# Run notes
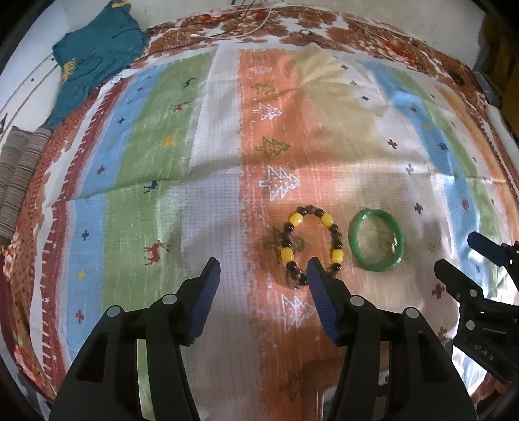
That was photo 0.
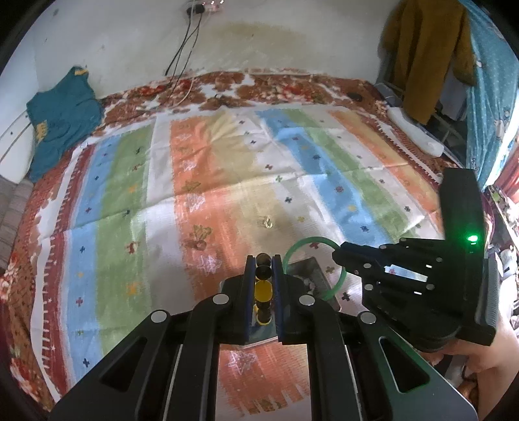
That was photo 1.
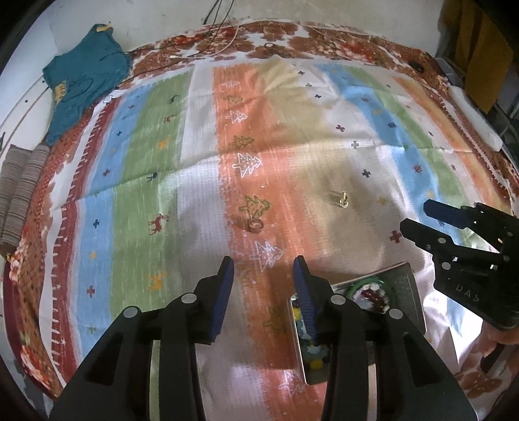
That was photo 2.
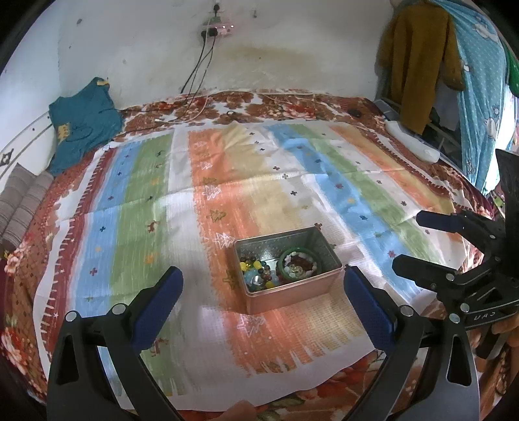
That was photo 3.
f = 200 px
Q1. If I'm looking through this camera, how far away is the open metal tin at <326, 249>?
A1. 29.8 cm

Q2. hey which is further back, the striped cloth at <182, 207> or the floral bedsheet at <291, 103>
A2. the floral bedsheet

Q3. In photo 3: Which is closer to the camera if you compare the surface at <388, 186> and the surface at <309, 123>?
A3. the surface at <388, 186>

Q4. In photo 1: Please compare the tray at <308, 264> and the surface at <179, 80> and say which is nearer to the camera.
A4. the tray at <308, 264>

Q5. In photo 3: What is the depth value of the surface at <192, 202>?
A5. 42.3 cm

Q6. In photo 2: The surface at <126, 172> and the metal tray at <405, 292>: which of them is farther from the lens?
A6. the surface at <126, 172>

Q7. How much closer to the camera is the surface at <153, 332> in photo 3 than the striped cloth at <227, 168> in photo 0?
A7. 14.6 cm

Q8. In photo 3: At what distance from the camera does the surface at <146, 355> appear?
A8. 18.7 cm

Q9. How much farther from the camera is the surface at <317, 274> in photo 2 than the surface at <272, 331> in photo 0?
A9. 7.0 cm

